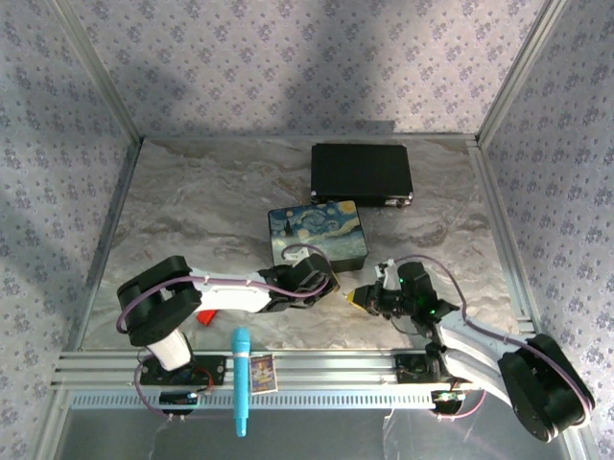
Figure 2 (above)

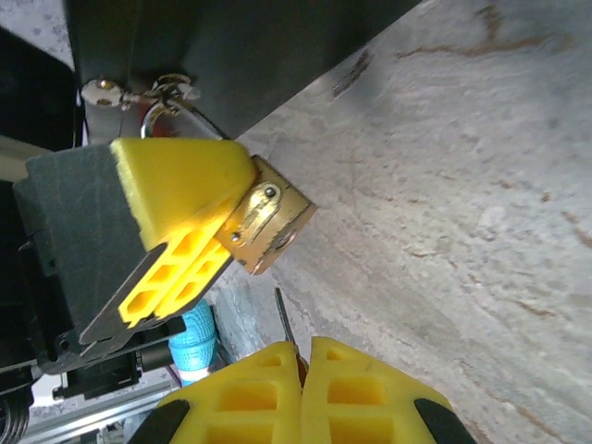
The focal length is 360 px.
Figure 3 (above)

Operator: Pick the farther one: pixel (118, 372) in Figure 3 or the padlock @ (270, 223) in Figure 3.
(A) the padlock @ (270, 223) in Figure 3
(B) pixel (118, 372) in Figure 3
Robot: (B) pixel (118, 372) in Figure 3
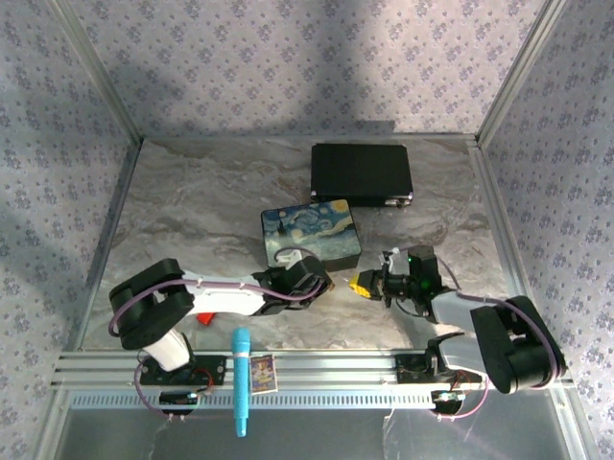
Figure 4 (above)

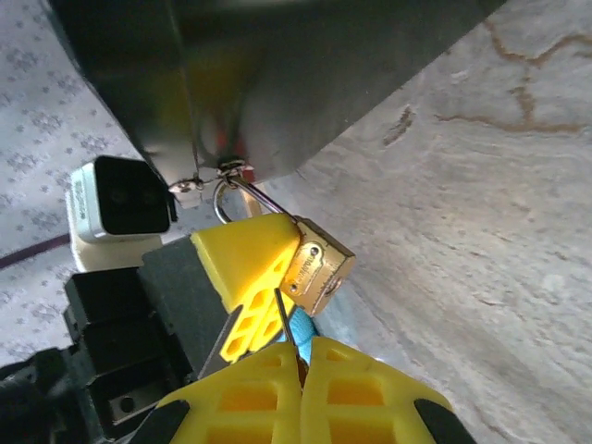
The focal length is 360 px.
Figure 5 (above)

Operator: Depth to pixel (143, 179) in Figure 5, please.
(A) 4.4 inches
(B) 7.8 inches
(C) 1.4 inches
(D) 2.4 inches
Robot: (B) 7.8 inches
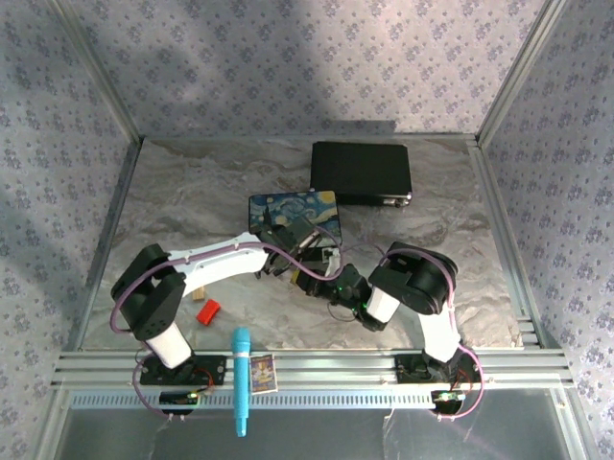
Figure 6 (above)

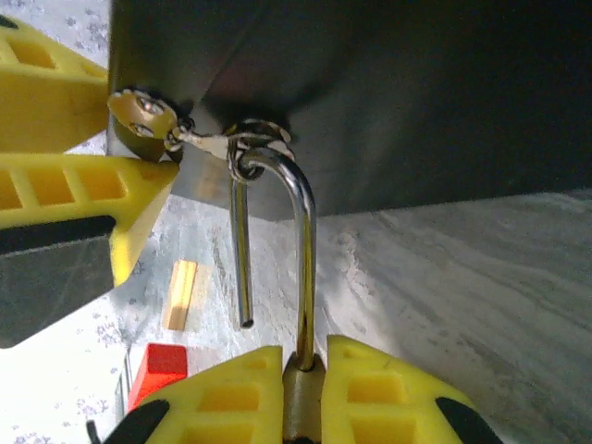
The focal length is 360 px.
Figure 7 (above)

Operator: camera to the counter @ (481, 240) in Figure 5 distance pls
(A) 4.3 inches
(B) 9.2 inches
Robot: (A) 4.3 inches
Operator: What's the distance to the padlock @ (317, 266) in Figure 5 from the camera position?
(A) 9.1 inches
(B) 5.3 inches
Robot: (B) 5.3 inches
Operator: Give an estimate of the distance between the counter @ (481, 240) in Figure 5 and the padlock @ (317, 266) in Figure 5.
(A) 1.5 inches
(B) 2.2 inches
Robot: (B) 2.2 inches
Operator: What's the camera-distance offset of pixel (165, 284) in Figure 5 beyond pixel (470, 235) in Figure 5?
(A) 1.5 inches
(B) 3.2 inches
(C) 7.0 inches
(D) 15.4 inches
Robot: (A) 1.5 inches
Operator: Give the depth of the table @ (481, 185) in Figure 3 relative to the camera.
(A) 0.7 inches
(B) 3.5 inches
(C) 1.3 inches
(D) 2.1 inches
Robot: (B) 3.5 inches
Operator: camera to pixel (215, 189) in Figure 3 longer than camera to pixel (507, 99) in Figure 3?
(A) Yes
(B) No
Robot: (A) Yes
